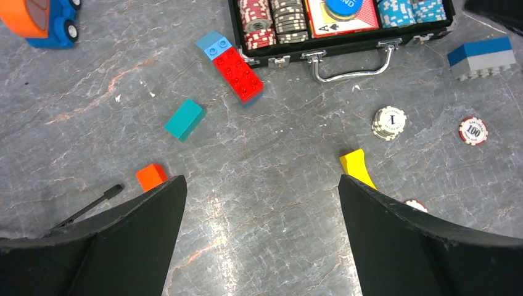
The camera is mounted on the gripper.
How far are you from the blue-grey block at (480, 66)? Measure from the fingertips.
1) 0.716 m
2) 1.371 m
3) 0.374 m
3
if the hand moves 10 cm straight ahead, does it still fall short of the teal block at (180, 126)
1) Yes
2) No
1
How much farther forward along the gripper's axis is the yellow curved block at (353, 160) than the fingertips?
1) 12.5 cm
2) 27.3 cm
1
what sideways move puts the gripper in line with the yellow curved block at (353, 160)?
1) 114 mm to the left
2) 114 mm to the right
2
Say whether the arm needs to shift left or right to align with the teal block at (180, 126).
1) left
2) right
1
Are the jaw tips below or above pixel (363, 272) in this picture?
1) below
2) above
2
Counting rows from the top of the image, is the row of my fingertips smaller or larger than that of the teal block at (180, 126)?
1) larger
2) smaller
1
